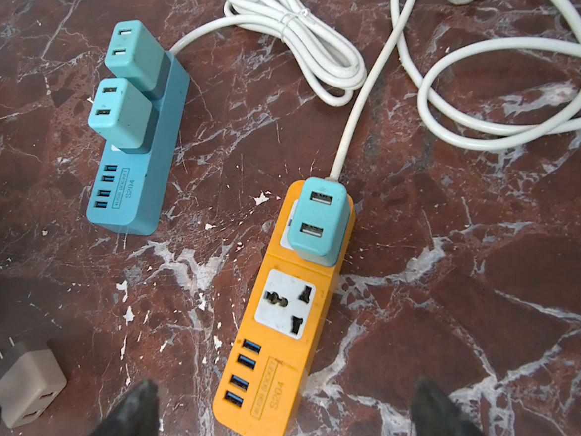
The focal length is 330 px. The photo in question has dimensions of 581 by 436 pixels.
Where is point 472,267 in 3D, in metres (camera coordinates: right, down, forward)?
(0.126, 0.032, 0.238)

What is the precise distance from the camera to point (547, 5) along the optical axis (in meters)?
0.28

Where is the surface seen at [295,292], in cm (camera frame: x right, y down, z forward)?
(0.3, 4.6, 22.7)

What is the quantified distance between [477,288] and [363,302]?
0.252 feet

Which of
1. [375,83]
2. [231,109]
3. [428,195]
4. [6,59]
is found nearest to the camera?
[428,195]

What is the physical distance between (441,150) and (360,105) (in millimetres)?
71

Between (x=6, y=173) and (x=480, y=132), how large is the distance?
0.46 meters

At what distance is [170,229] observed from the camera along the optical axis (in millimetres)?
295

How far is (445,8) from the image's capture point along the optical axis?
29.5cm

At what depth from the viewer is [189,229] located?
0.29 metres

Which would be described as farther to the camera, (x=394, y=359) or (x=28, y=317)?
(x=28, y=317)

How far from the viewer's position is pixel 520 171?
9.75 inches

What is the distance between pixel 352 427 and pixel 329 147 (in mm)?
192

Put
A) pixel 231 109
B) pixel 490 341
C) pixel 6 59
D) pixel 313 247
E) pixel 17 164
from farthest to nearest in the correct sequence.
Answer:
pixel 6 59
pixel 17 164
pixel 231 109
pixel 490 341
pixel 313 247

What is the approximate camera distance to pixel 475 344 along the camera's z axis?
22.6 cm

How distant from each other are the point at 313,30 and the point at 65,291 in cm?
30.8

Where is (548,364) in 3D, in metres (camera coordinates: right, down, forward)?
(0.160, 0.084, 0.215)

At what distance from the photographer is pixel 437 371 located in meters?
0.23

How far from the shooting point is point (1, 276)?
31.9 cm

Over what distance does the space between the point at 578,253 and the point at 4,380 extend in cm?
42.6

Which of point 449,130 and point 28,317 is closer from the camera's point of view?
point 449,130

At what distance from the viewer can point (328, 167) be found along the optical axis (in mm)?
279

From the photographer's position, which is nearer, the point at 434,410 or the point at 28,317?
the point at 434,410
